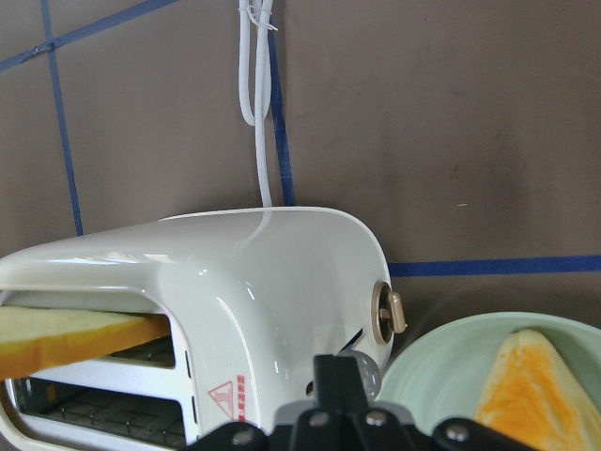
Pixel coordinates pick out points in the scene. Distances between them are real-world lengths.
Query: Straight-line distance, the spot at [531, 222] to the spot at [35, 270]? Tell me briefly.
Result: It's about 28.8 centimeters.
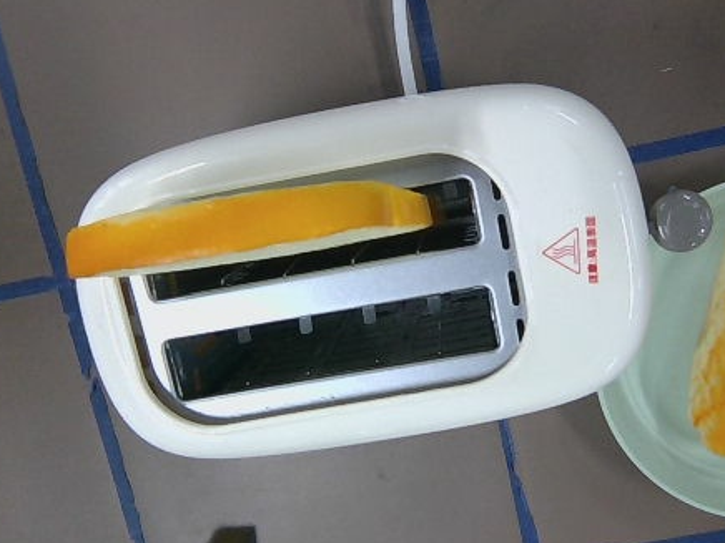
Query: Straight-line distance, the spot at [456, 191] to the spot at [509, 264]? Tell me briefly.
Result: It's about 3.4 centimeters.
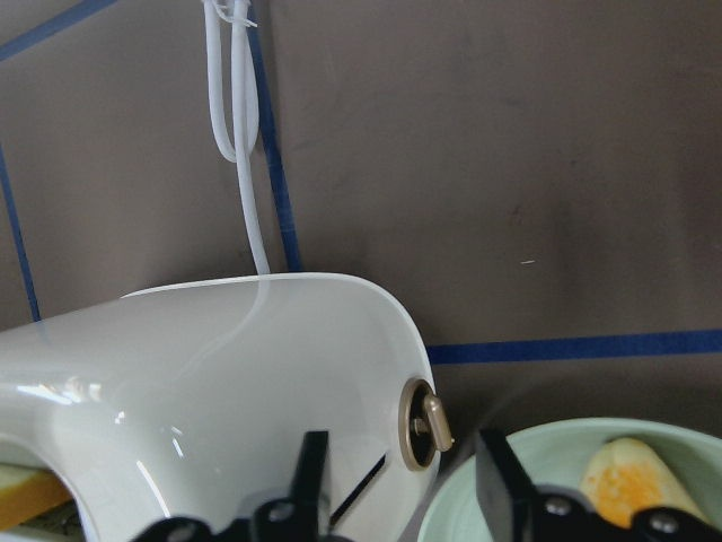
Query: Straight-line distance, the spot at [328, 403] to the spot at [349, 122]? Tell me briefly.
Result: It's about 15.0 centimeters.
